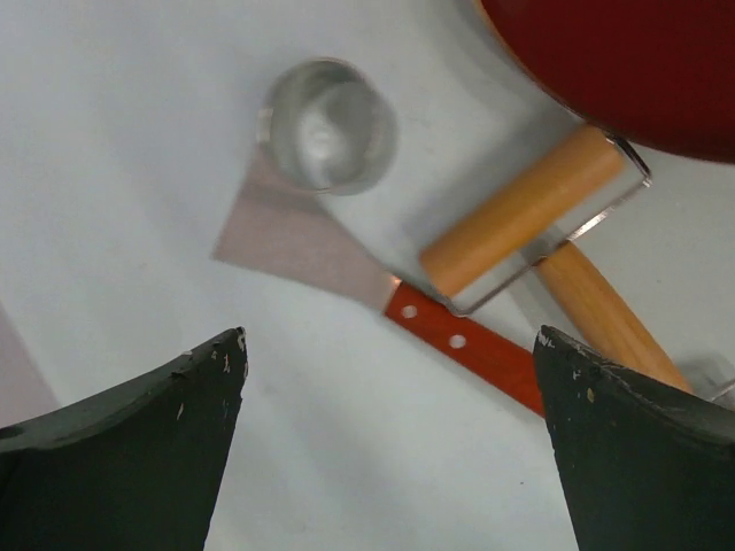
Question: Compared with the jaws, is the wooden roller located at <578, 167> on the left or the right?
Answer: right

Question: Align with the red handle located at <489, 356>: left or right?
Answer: right

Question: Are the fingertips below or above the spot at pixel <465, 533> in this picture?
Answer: above

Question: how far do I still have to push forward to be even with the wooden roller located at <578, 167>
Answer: roughly 10.6 cm

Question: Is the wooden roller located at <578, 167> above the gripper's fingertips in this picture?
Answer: yes

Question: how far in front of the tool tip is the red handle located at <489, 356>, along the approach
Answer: roughly 5.1 cm

